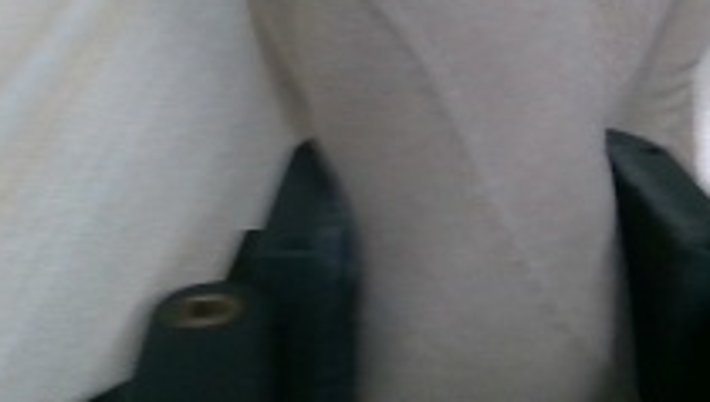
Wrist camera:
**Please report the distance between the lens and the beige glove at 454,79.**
Approx. 3.4 in

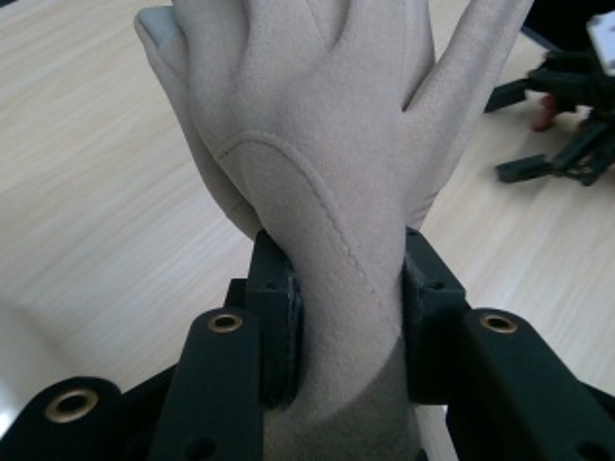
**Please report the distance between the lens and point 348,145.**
Approx. 3.5 in

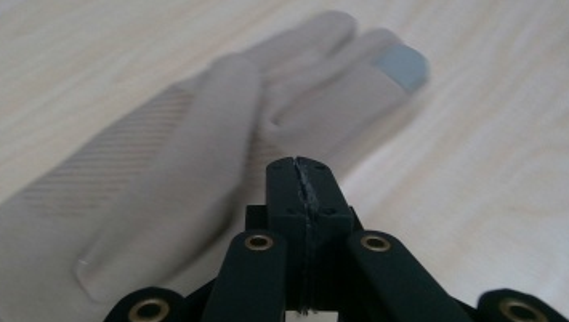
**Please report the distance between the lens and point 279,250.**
Approx. 2.7 in

